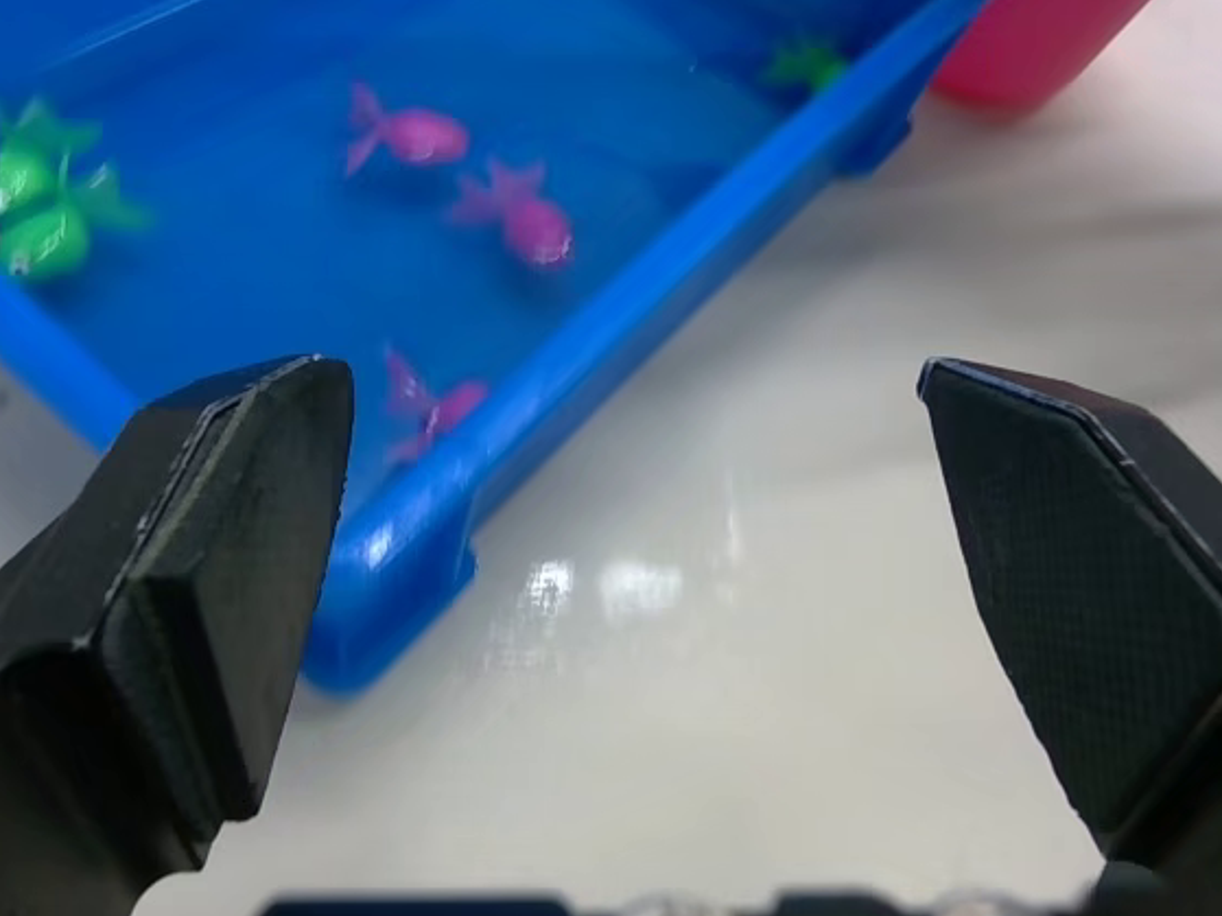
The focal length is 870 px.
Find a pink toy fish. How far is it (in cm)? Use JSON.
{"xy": [425, 138], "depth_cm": 25.4}
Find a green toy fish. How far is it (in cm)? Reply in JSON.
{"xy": [803, 62], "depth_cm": 30.2}
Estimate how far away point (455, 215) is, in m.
0.253
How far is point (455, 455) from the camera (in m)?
0.145
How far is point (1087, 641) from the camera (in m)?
0.070
